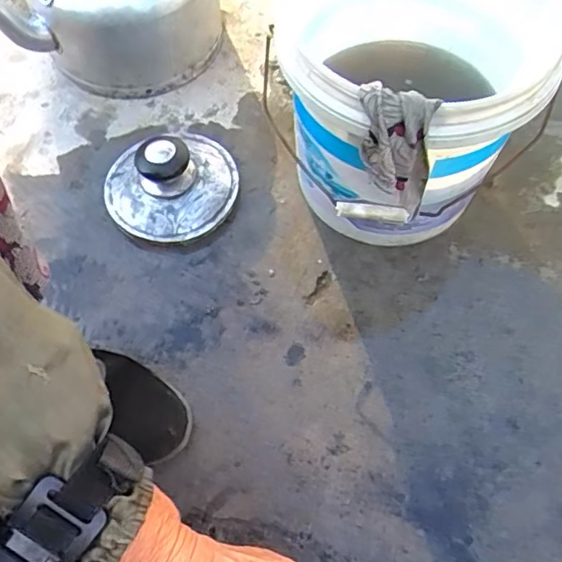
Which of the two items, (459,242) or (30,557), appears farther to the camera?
(459,242)

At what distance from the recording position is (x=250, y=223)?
1.900 ft

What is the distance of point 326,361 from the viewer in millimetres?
507

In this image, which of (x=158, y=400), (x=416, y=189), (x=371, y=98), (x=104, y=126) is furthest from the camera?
(x=104, y=126)

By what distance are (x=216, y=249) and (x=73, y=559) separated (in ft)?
1.137

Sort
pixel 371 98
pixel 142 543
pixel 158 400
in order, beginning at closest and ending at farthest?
pixel 142 543, pixel 371 98, pixel 158 400

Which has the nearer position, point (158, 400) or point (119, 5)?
point (158, 400)

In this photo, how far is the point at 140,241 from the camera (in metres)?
0.566

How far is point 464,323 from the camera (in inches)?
20.59

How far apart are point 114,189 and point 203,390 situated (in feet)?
0.749

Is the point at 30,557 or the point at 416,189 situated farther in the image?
the point at 416,189

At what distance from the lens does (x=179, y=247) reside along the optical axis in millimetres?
563

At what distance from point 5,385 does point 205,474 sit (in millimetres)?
261

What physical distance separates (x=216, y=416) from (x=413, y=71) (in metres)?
0.394

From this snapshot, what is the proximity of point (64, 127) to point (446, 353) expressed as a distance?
47.7 centimetres

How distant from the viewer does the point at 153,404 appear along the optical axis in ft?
1.517

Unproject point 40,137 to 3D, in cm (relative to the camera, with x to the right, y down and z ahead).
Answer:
(-26.8, -16.0, 63.0)

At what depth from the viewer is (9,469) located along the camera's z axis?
0.242 metres

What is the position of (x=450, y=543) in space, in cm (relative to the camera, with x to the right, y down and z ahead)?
(13.2, 20.4, 44.0)

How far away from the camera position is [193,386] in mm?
502

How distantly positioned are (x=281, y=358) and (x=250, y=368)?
29 millimetres

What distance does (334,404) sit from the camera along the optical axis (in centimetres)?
49.0

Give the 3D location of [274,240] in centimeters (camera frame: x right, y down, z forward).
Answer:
(-0.6, -4.1, 56.9)
